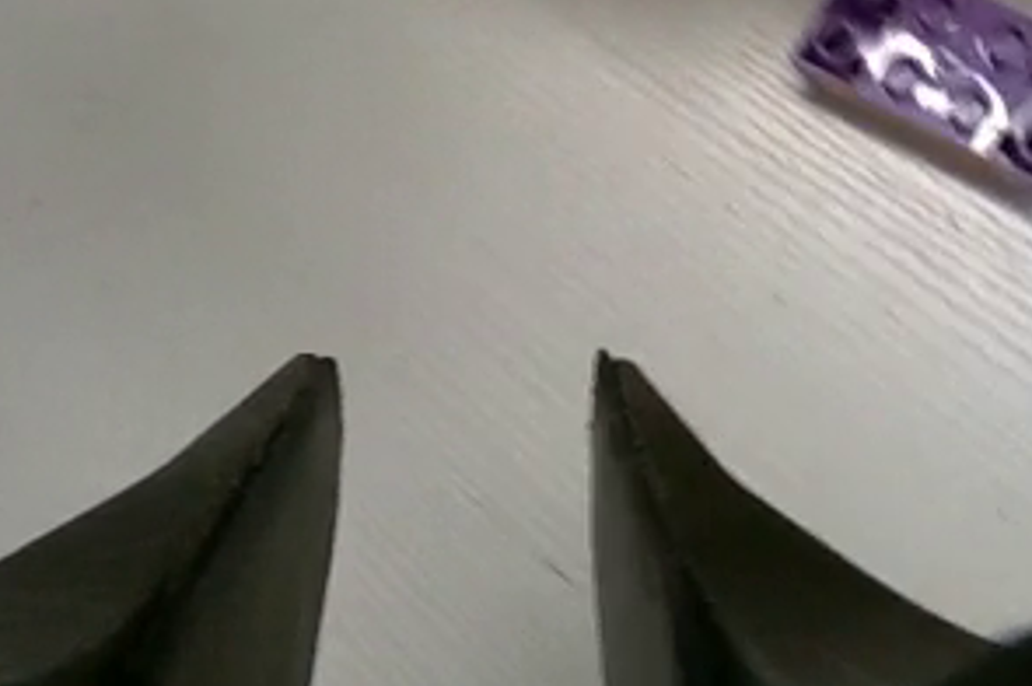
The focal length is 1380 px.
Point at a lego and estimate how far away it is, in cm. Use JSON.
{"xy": [907, 40], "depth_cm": 29.6}
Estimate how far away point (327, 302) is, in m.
0.343
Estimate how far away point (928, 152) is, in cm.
30.9
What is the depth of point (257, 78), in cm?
35.7
